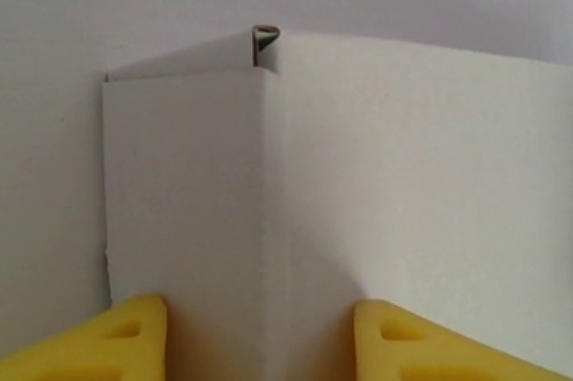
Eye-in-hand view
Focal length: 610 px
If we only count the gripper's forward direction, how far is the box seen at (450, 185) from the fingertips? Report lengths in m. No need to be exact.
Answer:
about 0.03 m
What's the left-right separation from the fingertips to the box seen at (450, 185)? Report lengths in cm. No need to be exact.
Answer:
right by 3 cm
